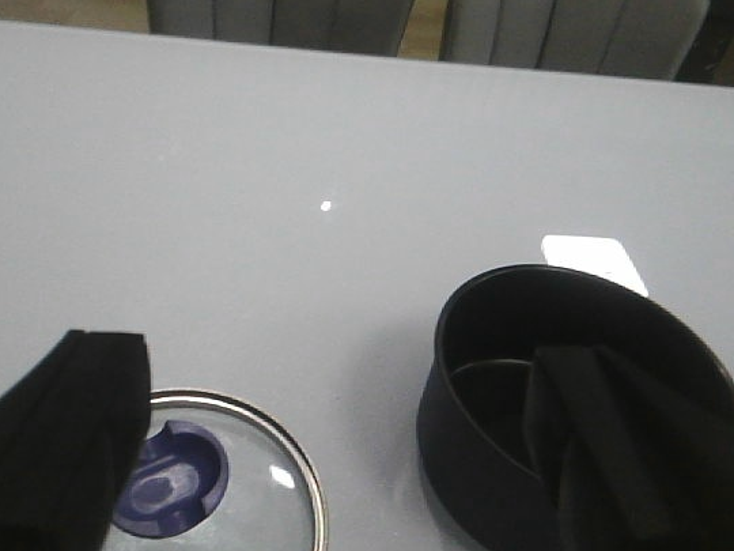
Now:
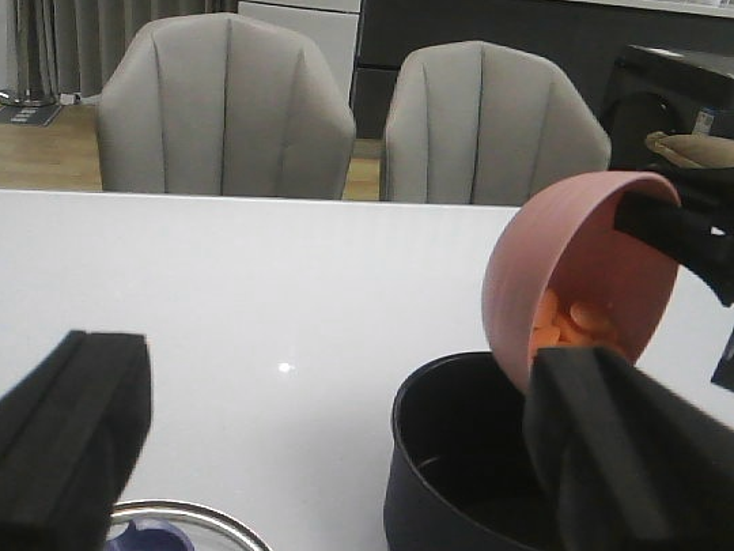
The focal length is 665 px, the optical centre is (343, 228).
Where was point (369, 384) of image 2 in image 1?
[413, 275]
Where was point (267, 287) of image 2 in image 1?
[313, 158]
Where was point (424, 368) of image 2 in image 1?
[474, 283]
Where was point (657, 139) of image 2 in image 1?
out of view
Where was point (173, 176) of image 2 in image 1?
[221, 9]
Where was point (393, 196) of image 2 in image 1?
[456, 48]
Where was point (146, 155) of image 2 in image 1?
out of view
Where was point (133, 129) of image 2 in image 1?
out of view
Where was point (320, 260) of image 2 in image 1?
[371, 129]
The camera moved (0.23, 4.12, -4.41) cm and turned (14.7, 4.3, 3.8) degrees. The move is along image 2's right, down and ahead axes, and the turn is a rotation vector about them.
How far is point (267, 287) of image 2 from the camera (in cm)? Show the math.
Match in image 1: (313, 158)
Lens distortion: small
With the camera's turn undone = (313, 158) rotated by (-14.7, -4.3, -3.8) degrees = (263, 334)
Disparity in y = 334 - 287 = 47 px
Pixels from centre = 334 - 228 = 106 px
Depth = (focal length * move down - pixels from centre * move ahead) / disparity = (665 * 4.12 - 106 * (-4.41)) / 47 = (2739.8 - (-467.46)) / 47 = 3207.26 / 47 = 68.2 cm
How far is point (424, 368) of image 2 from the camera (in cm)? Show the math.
Match in image 1: (474, 283)
Lens distortion: small
With the camera's turn undone = (474, 283) rotated by (-14.7, -4.3, -3.8) degrees = (438, 453)
Disparity in y = 453 - 368 = 85 px
Pixels from centre = 453 - 228 = 225 px
Depth = (focal length * move down - pixels from centre * move ahead) / disparity = (665 * 4.12 - 225 * (-4.41)) / 85 = (2739.8 - (-992.25)) / 85 = 3732.05 / 85 = 43.9 cm
